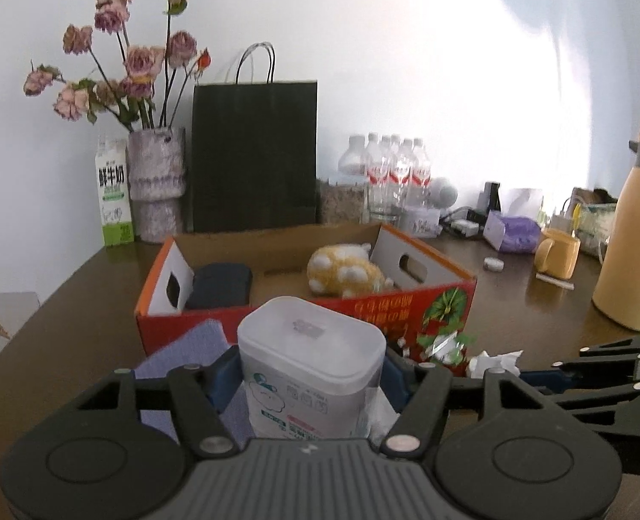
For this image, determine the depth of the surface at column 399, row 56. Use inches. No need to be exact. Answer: That's 27 in.
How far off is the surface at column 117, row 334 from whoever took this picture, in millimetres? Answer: I'd estimate 307 mm.
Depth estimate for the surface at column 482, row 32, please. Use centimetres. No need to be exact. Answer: The camera is 68 cm from the surface at column 482, row 32.
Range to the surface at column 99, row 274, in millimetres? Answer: Maybe 458 mm.
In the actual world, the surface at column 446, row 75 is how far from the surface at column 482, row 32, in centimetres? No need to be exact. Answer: Approximately 23 cm.
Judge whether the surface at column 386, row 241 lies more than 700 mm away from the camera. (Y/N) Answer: N.
